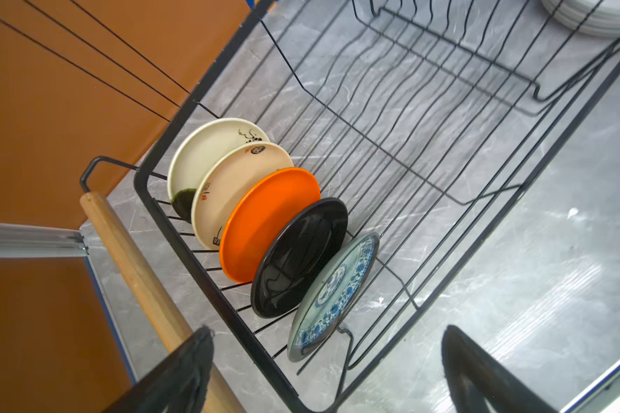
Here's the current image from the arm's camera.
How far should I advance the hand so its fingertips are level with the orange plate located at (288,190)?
20 cm

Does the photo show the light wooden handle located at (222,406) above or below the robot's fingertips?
below

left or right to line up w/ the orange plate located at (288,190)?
left

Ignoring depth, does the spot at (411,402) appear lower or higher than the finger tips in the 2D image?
lower

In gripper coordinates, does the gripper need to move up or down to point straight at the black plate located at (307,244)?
down

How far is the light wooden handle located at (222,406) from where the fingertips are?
12 cm

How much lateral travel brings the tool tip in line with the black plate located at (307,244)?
left by 2 cm

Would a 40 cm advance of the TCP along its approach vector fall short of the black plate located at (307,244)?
no

